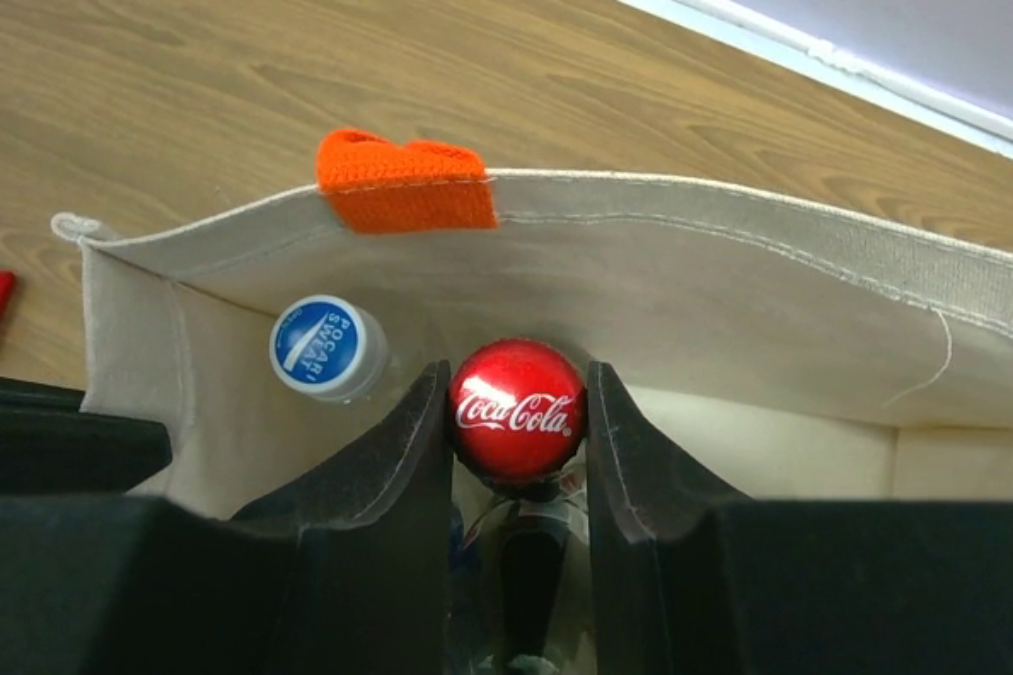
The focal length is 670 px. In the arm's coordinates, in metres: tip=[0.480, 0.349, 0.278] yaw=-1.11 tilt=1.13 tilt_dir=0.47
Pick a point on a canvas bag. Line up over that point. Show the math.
Canvas bag: at (831, 353)
Where the gripper would land: (523, 378)
Gap right in the image ≈ 0.111 m
Gap up in the image ≈ 0.021 m
Image right, in the arm's axes = (cos(yaw), sin(yaw)) = (cos(-1.11), sin(-1.11)) = (0.445, -0.896)
Image up, in the arm's axes = (-sin(yaw), cos(yaw)) = (0.896, 0.445)
Move = gap right × image right + gap up × image up = 0.111 × (0.445, -0.896) + 0.021 × (0.896, 0.445) = (0.068, -0.090) m
Goal = tip + move = (0.480, 0.349) + (0.068, -0.090) = (0.548, 0.259) m
Length of the move = √(0.068² + (-0.090)²) = 0.113 m
Lined up to begin with (within 0.02 m)? 0.113 ≥ 0.02, so no
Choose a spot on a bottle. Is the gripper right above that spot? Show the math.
Bottle: at (520, 628)
Where the gripper would land: (523, 378)
Gap right in the image ≈ -0.002 m
Gap up in the image ≈ -0.057 m
Image right, in the arm's axes = (cos(yaw), sin(yaw)) = (cos(-1.11), sin(-1.11)) = (0.445, -0.896)
Image up, in the arm's axes = (-sin(yaw), cos(yaw)) = (0.896, 0.445)
Move = gap right × image right + gap up × image up = -0.002 × (0.445, -0.896) + (-0.057) × (0.896, 0.445) = (-0.052, -0.024) m
Goal = tip + move = (0.480, 0.349) + (-0.052, -0.024) = (0.428, 0.325) m
Length of the move = √((-0.052)² + (-0.024)²) = 0.057 m
Lined up (within 0.02 m)? 0.057 ≥ 0.02, so no
